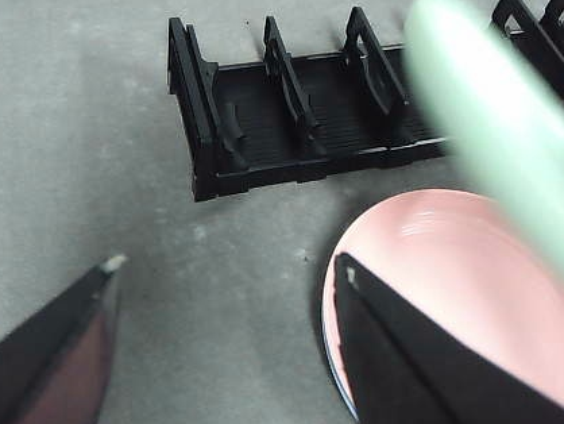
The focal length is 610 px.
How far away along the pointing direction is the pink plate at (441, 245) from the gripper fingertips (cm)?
28.8 centimeters.
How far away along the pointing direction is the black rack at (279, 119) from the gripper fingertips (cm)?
36.9 centimeters.
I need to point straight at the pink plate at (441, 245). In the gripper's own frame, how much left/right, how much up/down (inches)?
6.1 inches right, 6.6 inches down.
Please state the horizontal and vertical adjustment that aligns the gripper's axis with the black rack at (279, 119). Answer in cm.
4.1 centimeters right, 9.9 centimeters down.
